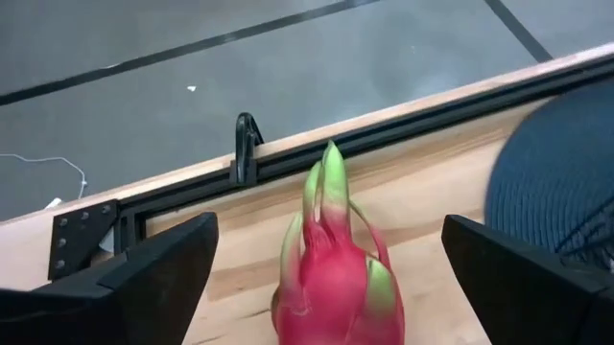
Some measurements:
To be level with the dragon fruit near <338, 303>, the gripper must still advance 6.5 cm.
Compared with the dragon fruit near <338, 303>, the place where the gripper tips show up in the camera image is higher.
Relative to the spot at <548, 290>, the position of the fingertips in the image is higher.
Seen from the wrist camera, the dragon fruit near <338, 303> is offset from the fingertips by 0.9 cm right.
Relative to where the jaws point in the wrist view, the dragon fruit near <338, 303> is 9.3 cm down.
